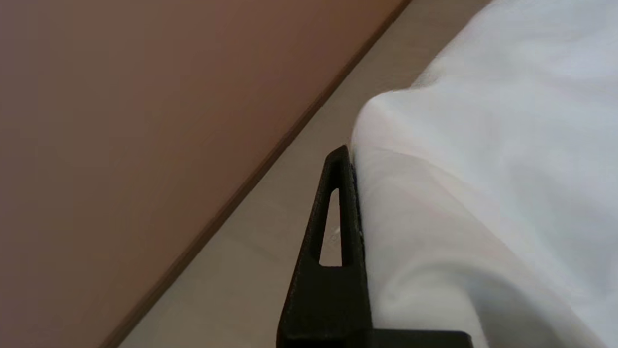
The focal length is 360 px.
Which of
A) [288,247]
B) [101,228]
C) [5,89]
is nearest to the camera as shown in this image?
[5,89]

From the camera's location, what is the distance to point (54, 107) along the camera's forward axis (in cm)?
63.5

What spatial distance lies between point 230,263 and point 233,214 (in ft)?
0.527

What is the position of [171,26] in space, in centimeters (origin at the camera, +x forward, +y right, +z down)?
(76.4, -28.6, -30.8)

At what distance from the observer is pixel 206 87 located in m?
0.890

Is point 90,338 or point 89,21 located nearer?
point 89,21

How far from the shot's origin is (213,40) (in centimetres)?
86.2

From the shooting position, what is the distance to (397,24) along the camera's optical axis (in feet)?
5.223

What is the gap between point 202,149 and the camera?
3.095 feet

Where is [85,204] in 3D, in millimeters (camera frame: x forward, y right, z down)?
(737, -446, 61)

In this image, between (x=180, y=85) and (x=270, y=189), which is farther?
(x=270, y=189)

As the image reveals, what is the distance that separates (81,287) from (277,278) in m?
0.434

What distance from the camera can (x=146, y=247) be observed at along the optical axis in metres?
0.898

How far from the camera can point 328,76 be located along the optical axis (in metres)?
1.315

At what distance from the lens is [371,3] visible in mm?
1400

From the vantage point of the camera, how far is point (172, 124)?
2.766 feet

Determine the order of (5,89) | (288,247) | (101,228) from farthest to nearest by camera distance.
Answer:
(288,247) > (101,228) > (5,89)

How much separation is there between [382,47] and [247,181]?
837 mm

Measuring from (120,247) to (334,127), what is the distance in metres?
0.741

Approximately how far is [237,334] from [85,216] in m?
0.430

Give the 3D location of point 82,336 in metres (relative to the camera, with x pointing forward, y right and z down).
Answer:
(0.829, -0.511, 0.367)

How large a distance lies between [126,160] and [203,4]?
0.384m

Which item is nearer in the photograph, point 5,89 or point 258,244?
point 5,89
